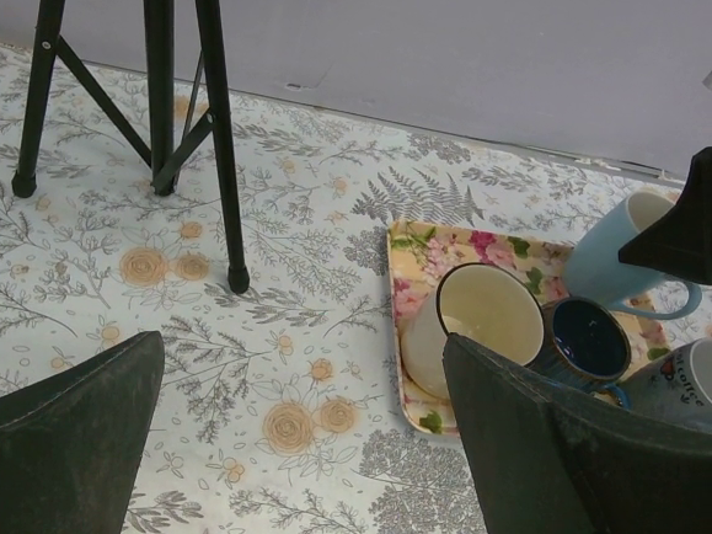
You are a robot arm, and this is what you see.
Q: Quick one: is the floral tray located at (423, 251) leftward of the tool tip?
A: No.
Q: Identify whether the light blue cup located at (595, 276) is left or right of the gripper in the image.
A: Right.
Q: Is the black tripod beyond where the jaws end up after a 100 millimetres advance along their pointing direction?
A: Yes.
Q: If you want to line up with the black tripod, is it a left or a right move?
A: Left.
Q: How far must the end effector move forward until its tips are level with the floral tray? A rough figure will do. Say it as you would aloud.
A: Two hundred fifty-eight millimetres.
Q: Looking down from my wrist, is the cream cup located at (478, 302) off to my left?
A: No.
